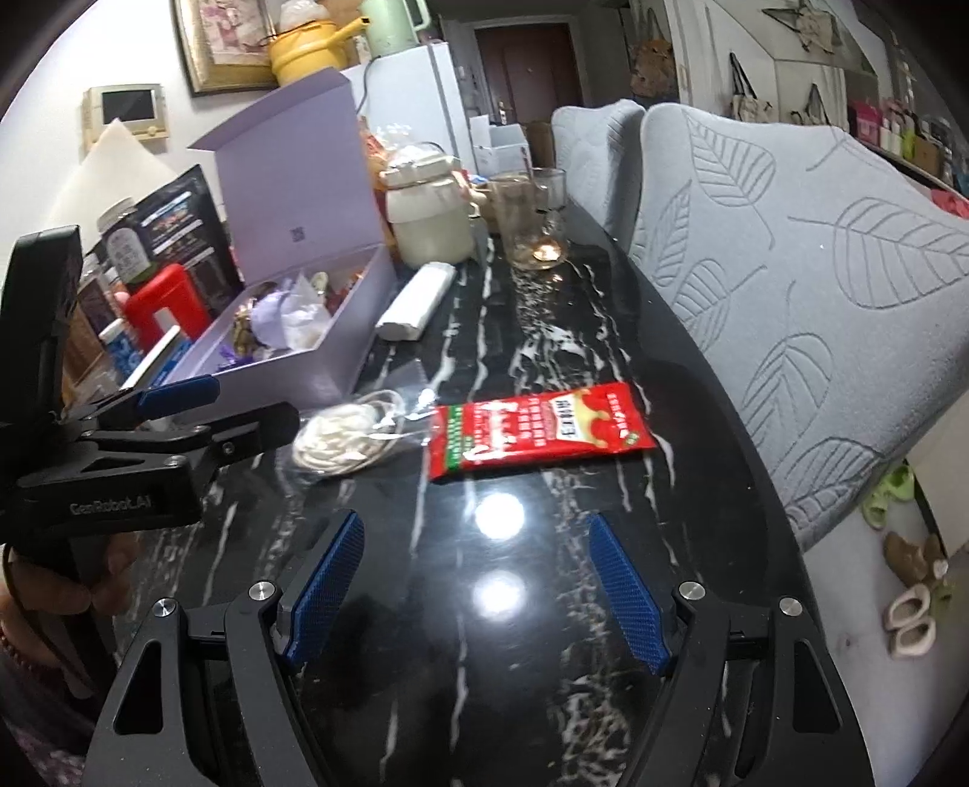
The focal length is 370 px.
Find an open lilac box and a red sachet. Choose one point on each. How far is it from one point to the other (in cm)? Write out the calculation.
Open lilac box: at (315, 376), depth ≈ 26.8 cm
Red sachet: at (538, 433), depth ≈ 21.9 cm
Gap in the image plane ≈ 16.6 cm
Depth gap = 26.8 - 21.9 = 4.9 cm
Total distance = √(gap in the image plane² + depth gap²) = √(16.6² + 4.9²) = 17.3 cm
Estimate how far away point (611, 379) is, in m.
0.255
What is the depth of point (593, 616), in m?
0.148
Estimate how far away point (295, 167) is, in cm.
34.6
